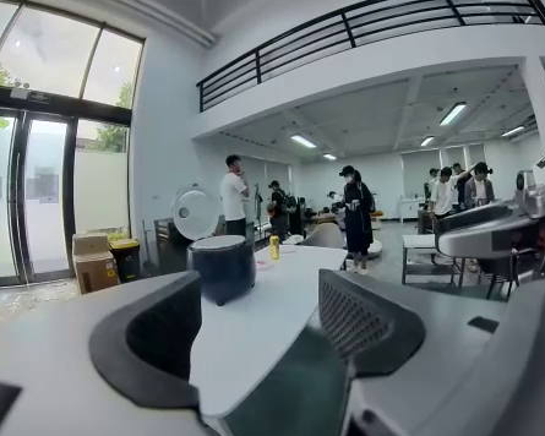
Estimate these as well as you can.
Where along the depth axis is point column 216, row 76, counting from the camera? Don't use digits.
Four hundred forty-two centimetres
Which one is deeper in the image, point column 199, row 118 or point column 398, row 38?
Point column 199, row 118
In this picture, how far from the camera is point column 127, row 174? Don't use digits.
Three hundred seventy-six centimetres
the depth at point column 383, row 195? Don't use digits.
Nine hundred twenty-one centimetres
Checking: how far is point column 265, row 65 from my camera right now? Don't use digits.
Three hundred fifty-six centimetres
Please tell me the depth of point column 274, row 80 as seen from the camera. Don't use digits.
Three hundred twenty-five centimetres
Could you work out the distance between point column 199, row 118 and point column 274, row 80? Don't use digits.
Two hundred fifty-seven centimetres
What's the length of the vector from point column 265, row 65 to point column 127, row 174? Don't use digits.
Four hundred thirty-four centimetres
